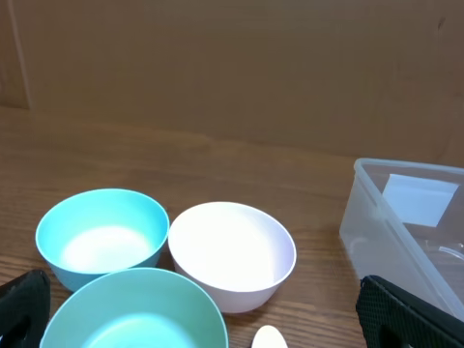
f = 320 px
Which image half, right or left, should the arm drop a lid in so it is on the other side from the blue bowl @ (103, 228)? right
For the blue bowl @ (103, 228) to be deleted by the crop, which half of the frame should be trimmed off, left or right? left
